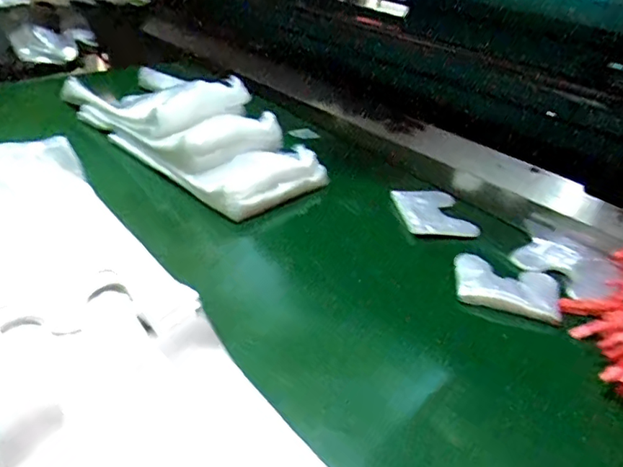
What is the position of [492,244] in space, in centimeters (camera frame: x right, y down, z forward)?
(25.2, 1.6, 73.9)

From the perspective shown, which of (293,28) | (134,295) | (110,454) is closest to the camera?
(110,454)

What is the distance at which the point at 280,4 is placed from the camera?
111.4 centimetres

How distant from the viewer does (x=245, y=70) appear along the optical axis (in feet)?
4.273

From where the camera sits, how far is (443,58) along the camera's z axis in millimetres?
897

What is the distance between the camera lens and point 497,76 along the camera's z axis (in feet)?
2.667

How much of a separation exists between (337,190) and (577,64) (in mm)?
362

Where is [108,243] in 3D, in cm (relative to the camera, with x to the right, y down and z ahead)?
(-23.0, 1.1, 60.2)

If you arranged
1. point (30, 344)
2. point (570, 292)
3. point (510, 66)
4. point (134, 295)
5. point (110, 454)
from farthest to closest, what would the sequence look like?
point (510, 66) > point (570, 292) > point (134, 295) > point (30, 344) > point (110, 454)

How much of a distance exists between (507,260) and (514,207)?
99 mm

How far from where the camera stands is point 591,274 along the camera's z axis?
26.48 inches

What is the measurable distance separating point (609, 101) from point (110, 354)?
673mm

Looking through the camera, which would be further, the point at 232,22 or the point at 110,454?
the point at 232,22

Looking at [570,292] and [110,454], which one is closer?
[110,454]

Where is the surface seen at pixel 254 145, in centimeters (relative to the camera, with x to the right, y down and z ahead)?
(-8.7, -13.4, 80.5)

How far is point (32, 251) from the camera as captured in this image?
0.591 metres

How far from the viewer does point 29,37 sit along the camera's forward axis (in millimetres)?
1167

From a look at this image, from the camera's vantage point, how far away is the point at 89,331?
52.6cm

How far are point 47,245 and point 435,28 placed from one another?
0.652m

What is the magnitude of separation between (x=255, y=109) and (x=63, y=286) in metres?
0.703

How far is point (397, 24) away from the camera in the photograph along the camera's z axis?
927 mm

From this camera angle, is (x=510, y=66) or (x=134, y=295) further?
(x=510, y=66)

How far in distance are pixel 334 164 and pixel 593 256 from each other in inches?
20.60
